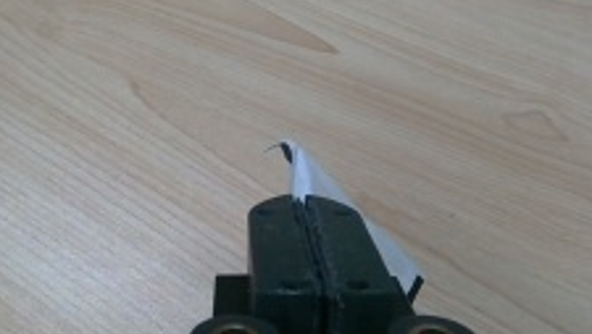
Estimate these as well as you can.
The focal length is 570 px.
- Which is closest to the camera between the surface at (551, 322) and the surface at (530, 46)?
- The surface at (551, 322).
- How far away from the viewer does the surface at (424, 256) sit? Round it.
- 17 cm.
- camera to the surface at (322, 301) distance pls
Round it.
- 8 cm.
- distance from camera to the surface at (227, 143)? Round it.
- 19 cm.
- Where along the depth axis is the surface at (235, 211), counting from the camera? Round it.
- 18 cm.
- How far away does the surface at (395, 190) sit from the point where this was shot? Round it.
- 19 cm.
